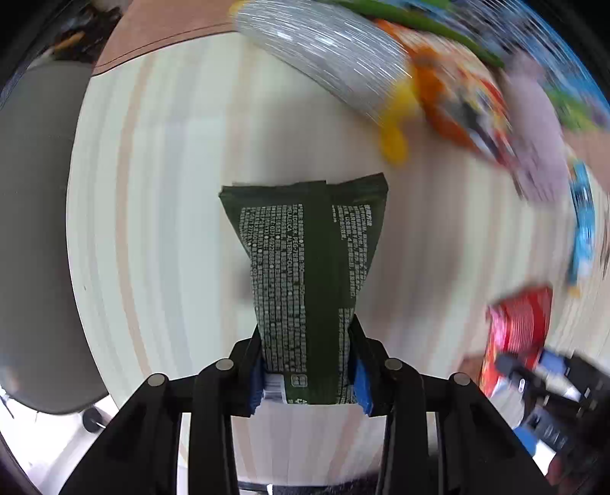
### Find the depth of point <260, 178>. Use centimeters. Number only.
12.6

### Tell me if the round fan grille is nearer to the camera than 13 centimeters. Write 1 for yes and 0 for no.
can't see any round fan grille

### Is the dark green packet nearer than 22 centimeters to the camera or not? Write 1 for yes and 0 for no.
1

